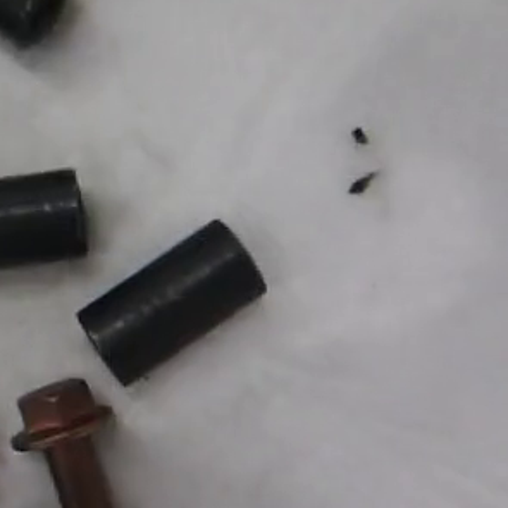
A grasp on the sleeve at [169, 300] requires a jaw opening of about 0.016 m.
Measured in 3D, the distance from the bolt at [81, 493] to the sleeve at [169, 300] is 0.039 m.
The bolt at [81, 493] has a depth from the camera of 0.156 m.
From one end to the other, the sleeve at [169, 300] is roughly 0.032 m.
